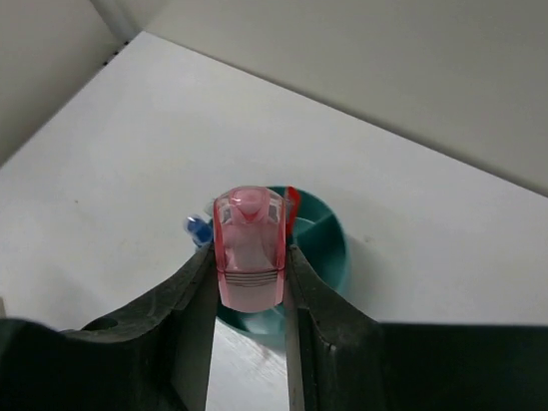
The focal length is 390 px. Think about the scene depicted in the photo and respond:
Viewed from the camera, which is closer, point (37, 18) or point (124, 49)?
point (37, 18)

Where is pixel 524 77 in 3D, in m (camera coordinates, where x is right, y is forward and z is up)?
(0.215, 0.336, 0.110)

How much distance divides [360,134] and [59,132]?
19.75 inches

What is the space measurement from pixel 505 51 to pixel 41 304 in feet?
1.939

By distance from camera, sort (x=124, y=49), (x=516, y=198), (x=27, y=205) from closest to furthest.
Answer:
(x=516, y=198) < (x=27, y=205) < (x=124, y=49)

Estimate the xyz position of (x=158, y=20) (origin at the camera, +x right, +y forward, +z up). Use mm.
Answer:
(-201, 670, 322)

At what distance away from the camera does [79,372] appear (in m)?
0.044

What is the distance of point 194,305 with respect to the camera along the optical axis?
92 millimetres

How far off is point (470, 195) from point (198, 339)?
1.420 feet

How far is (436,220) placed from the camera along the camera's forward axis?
1.465 feet

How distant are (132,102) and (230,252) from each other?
59.7 cm

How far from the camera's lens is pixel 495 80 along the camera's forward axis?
0.356 metres

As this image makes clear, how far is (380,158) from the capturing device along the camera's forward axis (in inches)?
19.67

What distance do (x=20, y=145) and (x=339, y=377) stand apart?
0.820m

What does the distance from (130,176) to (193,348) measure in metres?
0.530

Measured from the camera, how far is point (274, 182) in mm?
517

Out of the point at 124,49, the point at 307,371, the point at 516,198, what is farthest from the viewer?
the point at 124,49

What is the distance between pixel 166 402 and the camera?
0.068m

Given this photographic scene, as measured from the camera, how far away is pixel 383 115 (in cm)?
50.2

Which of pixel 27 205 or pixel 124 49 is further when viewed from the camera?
pixel 124 49

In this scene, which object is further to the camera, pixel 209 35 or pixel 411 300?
pixel 209 35

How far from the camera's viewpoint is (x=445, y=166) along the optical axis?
1.557 feet

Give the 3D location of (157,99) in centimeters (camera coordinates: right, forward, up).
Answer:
(-19.3, 64.2, 17.6)
